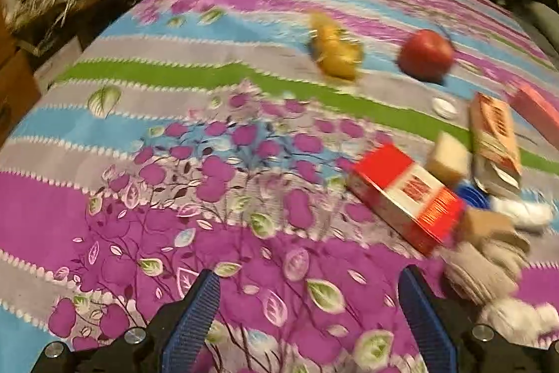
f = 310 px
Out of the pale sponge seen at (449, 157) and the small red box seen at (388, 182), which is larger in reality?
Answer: small red box
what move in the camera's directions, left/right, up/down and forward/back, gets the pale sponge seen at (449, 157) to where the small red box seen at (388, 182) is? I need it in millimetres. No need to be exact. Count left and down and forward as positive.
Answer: (57, 22, -9)
